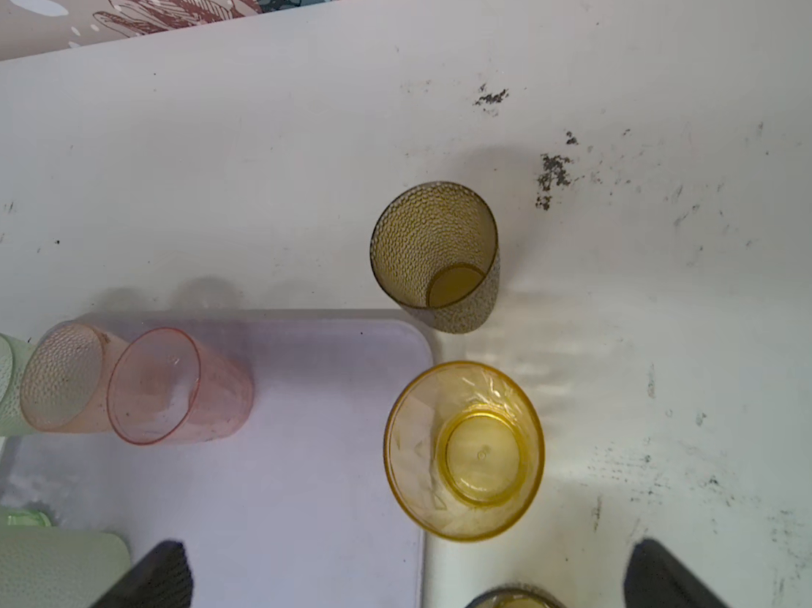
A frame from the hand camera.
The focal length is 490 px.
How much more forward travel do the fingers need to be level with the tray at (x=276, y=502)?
approximately 7.6 inches
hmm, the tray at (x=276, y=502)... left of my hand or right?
left
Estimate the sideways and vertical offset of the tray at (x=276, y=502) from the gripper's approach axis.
left: 3.7 inches, down: 8.1 inches
